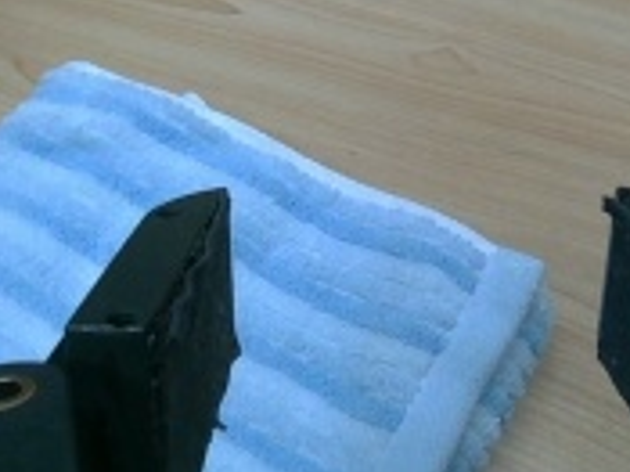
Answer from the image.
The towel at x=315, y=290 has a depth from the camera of 18.6cm.
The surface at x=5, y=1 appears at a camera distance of 27.6cm.
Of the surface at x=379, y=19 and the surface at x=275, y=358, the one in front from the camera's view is the surface at x=275, y=358.
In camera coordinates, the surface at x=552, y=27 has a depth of 25.3cm.
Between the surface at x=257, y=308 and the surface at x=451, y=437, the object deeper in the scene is the surface at x=257, y=308.
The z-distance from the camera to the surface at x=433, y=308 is 17.0cm.
